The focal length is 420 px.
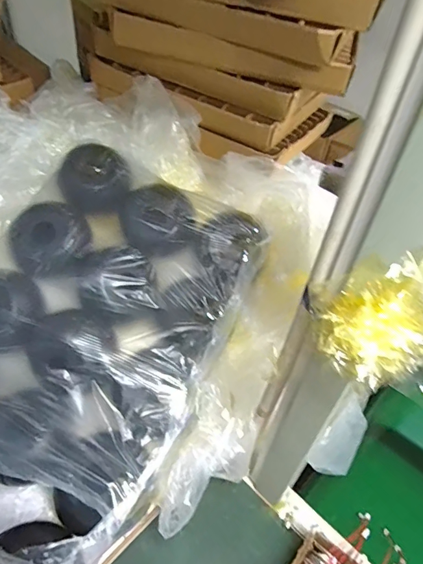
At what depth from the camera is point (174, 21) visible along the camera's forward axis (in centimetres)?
75.4

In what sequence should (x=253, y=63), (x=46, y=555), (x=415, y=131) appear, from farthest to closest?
(x=253, y=63), (x=46, y=555), (x=415, y=131)

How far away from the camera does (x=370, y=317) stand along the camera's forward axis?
0.920 feet

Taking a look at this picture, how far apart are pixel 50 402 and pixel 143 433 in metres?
0.138

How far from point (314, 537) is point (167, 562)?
0.206 metres

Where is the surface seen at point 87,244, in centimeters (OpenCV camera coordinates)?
(-19.4, -5.8, 65.3)

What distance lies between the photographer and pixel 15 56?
0.940 metres

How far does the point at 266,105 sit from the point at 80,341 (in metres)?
0.533

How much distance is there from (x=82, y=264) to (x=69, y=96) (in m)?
0.401

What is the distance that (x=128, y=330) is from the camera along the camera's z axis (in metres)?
0.614

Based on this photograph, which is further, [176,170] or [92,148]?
[176,170]

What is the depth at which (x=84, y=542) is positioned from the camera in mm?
495

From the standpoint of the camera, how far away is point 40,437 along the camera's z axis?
55.7 centimetres

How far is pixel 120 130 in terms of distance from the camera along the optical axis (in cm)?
76.9

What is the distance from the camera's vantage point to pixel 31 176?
2.428 ft

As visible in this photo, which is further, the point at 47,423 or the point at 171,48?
the point at 171,48

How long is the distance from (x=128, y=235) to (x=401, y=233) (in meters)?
0.497

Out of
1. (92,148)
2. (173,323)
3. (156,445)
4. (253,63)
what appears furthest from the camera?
(253,63)

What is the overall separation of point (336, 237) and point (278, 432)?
0.947 ft

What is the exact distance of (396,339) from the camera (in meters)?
0.285

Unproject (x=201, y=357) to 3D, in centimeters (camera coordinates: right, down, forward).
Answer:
(-1.5, 11.2, 62.0)

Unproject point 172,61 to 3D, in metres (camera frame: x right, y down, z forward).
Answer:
(-0.075, -0.432, 0.817)
